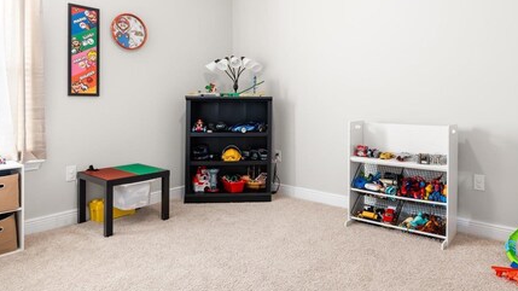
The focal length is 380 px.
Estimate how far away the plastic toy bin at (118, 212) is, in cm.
303.1
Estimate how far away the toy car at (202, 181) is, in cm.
363.9
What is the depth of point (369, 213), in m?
2.97
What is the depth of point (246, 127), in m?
3.72
